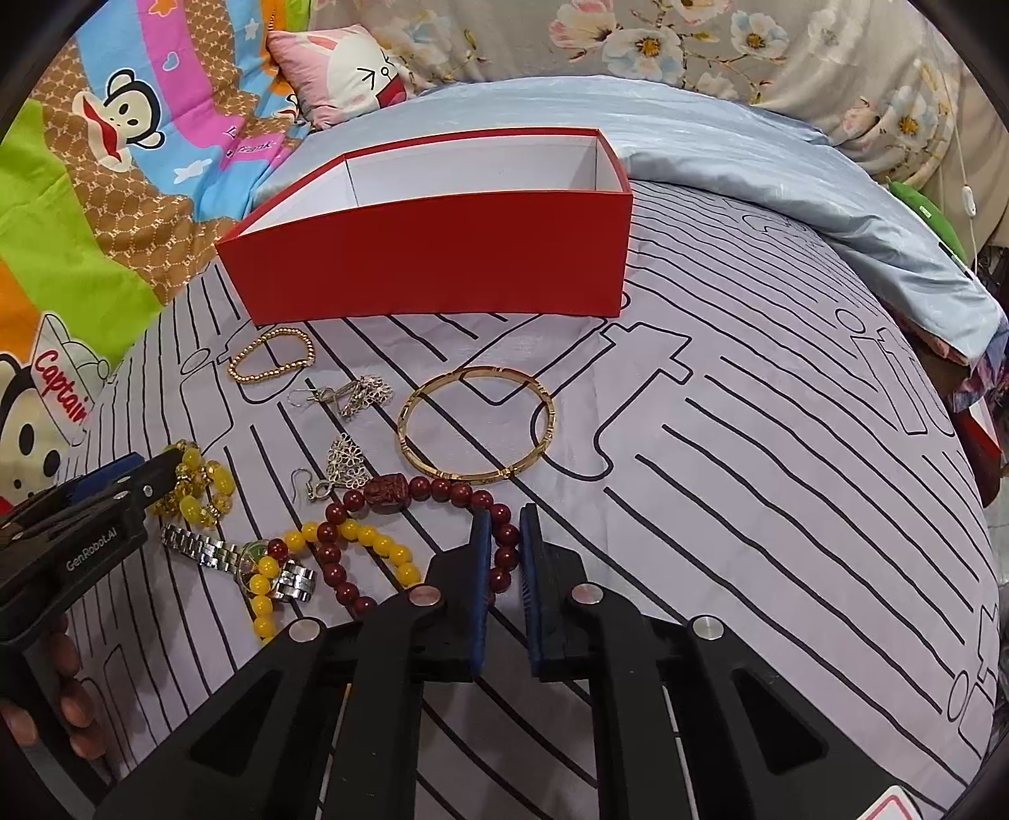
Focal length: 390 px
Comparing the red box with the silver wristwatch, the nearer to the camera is the silver wristwatch.
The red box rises 6.6 cm from the bed.
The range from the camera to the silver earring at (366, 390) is 16.9 cm.
